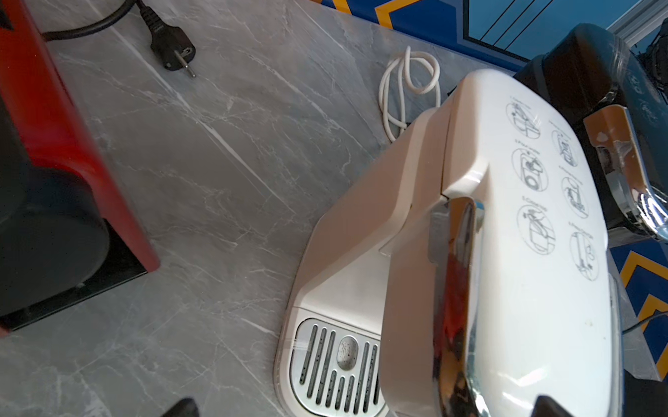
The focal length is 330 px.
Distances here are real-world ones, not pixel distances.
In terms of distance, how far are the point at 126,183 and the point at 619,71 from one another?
432 mm

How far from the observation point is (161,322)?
0.285 m

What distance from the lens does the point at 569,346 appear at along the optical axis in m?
0.123

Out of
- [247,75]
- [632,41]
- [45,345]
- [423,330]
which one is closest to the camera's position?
[423,330]

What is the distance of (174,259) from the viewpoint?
12.11 inches

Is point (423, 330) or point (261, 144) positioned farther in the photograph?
point (261, 144)

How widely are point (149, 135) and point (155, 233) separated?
94 millimetres

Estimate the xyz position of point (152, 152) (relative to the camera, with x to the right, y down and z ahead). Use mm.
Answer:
(-169, -48, 338)

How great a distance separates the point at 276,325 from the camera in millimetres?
316

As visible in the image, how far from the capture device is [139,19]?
390mm

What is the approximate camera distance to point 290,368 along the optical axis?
11.24 inches

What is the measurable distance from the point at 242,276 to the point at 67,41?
0.877ft

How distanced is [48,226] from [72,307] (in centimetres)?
18.0

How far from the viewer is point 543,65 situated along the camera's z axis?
12.50 inches

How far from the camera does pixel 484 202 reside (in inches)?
5.54

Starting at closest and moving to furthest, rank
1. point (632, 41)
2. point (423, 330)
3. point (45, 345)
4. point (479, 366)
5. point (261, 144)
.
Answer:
point (479, 366) → point (423, 330) → point (45, 345) → point (261, 144) → point (632, 41)

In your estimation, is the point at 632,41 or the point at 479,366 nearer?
the point at 479,366

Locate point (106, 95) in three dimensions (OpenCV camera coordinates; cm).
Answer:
(-21.2, -9.8, 34.4)

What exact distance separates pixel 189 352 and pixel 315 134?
259 mm

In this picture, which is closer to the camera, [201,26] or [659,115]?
[659,115]

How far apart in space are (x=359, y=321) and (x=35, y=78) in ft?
0.890

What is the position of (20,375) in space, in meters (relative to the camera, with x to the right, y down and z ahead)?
(-0.210, 0.107, 0.244)

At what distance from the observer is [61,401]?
0.245 meters
